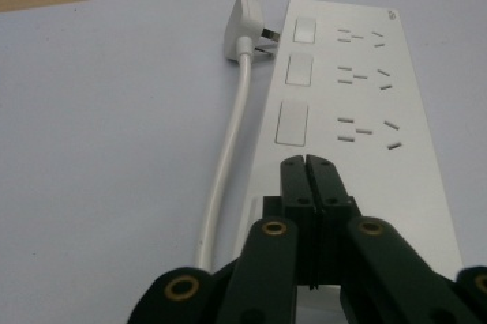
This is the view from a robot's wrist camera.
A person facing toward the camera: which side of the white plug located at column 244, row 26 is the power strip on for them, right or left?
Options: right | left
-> left
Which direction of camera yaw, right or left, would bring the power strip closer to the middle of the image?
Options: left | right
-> right
